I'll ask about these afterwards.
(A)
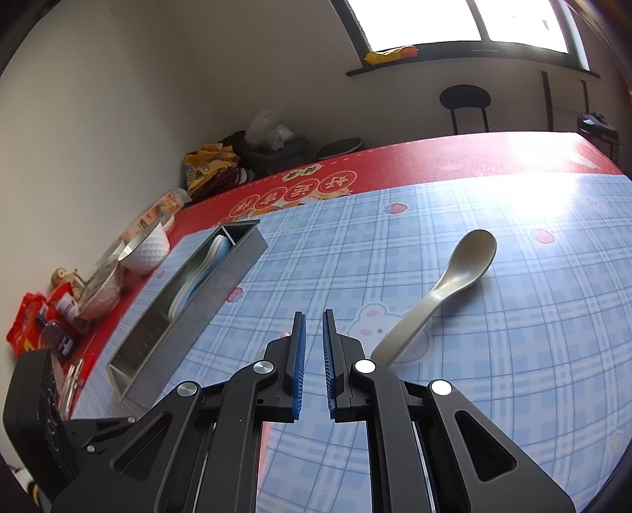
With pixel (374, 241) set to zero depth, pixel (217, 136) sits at 36 in.
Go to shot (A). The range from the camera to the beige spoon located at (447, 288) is 6 in.
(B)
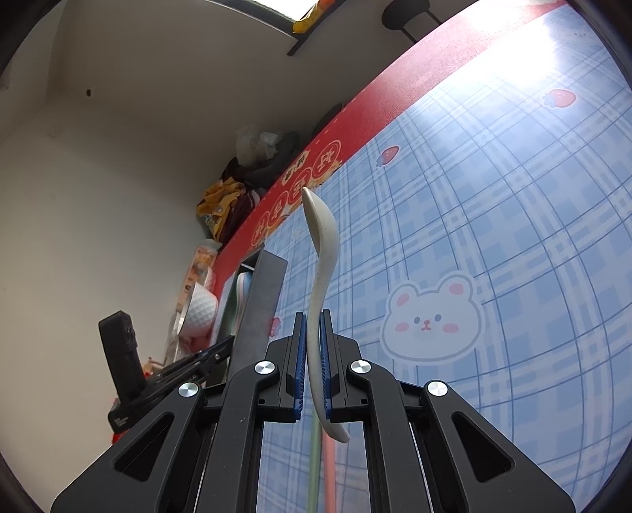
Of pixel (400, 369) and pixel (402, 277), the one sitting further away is pixel (402, 277).
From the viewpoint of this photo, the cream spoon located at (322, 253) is 5 in away.
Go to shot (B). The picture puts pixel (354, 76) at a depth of 33 in.
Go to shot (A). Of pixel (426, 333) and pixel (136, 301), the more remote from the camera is pixel (136, 301).
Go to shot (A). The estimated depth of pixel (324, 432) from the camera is 5 in.
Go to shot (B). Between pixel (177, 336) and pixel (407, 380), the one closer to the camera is pixel (407, 380).
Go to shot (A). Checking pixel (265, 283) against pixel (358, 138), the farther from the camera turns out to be pixel (358, 138).
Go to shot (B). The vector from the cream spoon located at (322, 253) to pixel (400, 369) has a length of 3 in.
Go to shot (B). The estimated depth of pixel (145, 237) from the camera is 35 in.
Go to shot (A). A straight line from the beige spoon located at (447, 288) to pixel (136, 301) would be 21 in long.
